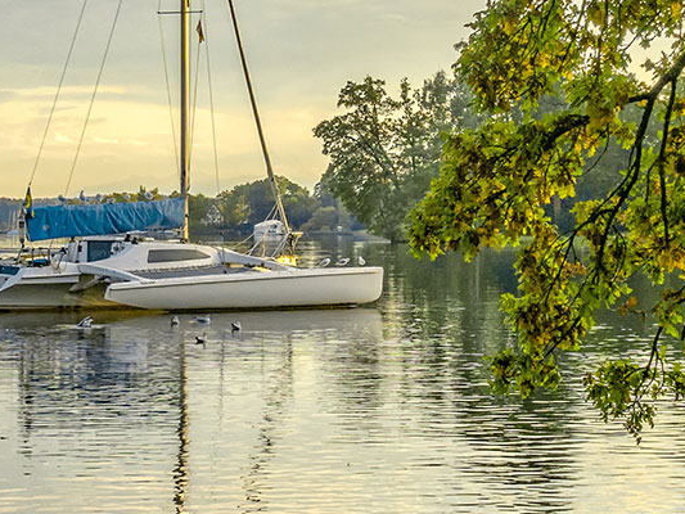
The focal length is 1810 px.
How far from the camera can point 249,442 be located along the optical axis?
16.3 metres

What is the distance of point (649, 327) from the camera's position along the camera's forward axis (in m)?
30.1

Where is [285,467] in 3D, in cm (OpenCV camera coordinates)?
(-45, 171, 1475)

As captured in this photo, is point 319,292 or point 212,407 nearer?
point 212,407

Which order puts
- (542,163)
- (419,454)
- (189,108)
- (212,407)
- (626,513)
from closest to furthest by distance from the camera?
(542,163) < (626,513) < (419,454) < (212,407) < (189,108)

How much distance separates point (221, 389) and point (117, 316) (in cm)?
1367

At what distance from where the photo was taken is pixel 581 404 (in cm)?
1811

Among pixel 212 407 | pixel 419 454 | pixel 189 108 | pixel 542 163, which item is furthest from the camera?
pixel 189 108

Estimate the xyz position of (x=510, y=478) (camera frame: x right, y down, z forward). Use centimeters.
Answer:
(129, 169, 1373)

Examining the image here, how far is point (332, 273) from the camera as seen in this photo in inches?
1430

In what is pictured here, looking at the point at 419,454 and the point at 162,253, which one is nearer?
the point at 419,454

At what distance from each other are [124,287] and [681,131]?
26816 millimetres

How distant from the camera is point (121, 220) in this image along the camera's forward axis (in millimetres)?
37968

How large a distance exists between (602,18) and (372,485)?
6.09 meters

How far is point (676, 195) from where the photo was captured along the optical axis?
763 centimetres

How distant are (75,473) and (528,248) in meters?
6.87

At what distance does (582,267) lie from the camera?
8683 millimetres

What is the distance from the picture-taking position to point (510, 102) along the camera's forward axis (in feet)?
27.5

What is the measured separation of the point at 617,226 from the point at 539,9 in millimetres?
1093

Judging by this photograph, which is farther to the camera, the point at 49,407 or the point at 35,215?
the point at 35,215

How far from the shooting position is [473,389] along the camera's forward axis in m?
20.2

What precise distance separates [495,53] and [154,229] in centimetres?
3081

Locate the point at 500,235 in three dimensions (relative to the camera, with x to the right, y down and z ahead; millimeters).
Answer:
(702, -94, 7971)
